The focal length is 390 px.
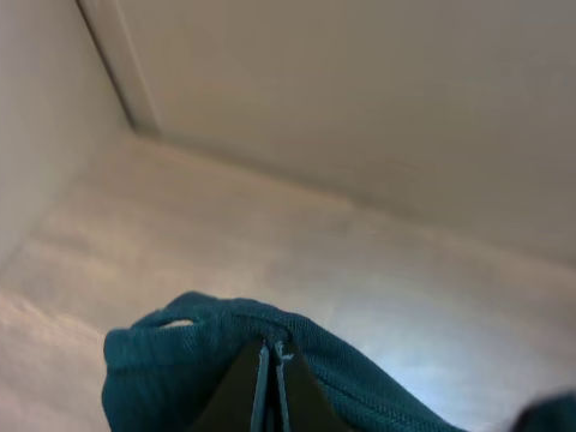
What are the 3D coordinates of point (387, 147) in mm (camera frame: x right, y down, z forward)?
(148, -104, 593)

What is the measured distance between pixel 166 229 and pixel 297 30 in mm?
383

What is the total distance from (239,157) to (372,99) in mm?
307

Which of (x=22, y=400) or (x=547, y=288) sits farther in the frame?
(x=547, y=288)

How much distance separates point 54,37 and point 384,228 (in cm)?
61.2

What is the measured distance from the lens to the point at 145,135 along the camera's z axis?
786mm

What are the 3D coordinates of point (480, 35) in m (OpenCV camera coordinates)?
(0.199, -0.187, 0.409)

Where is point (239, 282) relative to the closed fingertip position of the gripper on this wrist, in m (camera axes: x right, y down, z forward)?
(-0.073, 0.072, 0.525)

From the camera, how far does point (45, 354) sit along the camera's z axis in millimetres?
533

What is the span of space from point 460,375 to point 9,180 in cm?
73.1

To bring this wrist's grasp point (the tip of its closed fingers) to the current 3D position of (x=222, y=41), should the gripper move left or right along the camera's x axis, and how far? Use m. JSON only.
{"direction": "left", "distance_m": 0.085}

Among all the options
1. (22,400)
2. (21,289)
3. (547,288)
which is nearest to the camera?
(22,400)

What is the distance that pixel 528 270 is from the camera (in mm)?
680

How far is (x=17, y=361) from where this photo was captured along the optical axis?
524 mm

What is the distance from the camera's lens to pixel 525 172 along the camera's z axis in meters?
0.546

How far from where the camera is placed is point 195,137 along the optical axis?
74.6 cm

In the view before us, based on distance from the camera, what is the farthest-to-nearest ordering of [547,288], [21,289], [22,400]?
[547,288] > [21,289] > [22,400]

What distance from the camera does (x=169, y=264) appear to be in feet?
2.058

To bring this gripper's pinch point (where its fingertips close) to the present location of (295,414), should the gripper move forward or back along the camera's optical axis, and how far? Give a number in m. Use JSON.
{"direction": "back", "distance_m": 0.036}

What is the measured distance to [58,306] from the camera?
0.573 metres

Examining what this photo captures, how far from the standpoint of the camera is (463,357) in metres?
0.585

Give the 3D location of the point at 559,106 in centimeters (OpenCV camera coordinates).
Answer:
(30.5, -12.3, 44.7)

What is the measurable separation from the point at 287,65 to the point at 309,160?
19.7cm

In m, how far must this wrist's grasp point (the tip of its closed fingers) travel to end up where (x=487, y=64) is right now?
0.452

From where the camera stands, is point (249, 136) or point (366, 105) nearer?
point (366, 105)

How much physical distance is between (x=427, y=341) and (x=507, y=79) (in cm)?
37.5

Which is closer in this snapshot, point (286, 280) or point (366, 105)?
point (366, 105)
